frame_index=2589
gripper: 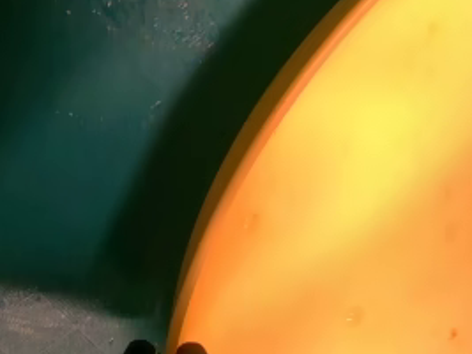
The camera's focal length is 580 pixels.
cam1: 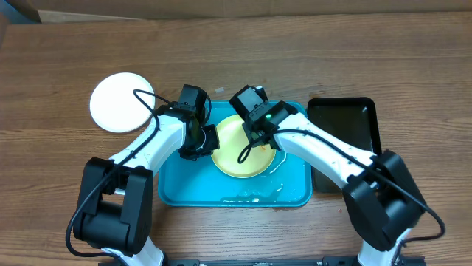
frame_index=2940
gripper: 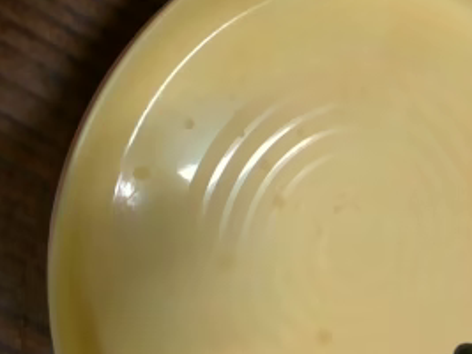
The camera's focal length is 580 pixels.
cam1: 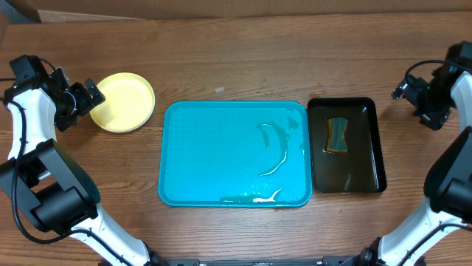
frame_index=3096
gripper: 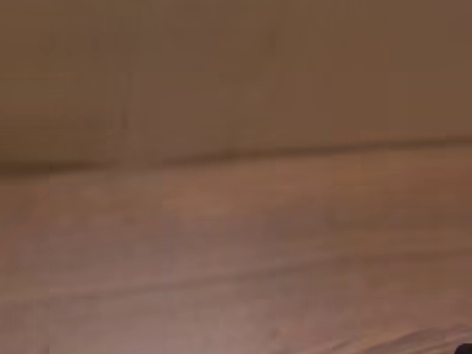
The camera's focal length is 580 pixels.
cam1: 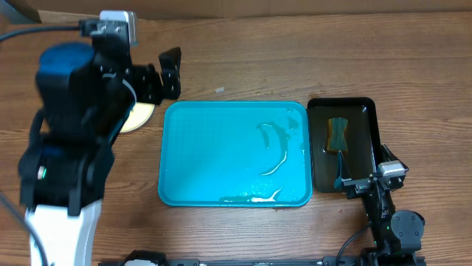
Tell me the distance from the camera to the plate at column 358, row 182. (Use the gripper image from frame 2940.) Looks like 18.0 centimeters.
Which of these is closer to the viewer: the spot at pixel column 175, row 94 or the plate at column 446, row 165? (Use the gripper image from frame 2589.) The spot at pixel column 175, row 94, it seems.
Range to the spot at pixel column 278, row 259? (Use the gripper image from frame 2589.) Somewhere near 10.6 centimeters.
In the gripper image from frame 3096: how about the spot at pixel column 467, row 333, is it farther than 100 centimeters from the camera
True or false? false
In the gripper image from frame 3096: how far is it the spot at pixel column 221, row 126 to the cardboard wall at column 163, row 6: Close to 19.3 centimeters.
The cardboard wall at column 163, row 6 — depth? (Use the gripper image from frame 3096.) Somewhere near 51.1 centimeters.
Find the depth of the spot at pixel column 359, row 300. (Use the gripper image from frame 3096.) Roughly 63.8 centimeters.
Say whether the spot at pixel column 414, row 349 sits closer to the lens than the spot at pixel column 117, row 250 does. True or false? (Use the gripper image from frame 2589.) false
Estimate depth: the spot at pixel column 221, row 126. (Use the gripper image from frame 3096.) Its depth is about 67.2 centimeters.
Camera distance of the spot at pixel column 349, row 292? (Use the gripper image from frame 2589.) The depth is 11.5 centimeters.
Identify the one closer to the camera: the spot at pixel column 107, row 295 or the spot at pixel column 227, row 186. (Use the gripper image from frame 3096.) It looks like the spot at pixel column 107, row 295 is nearer.
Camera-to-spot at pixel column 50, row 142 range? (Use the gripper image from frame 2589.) That's 8.7 centimeters.
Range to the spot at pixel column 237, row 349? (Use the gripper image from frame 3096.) 56.7 centimeters or so.
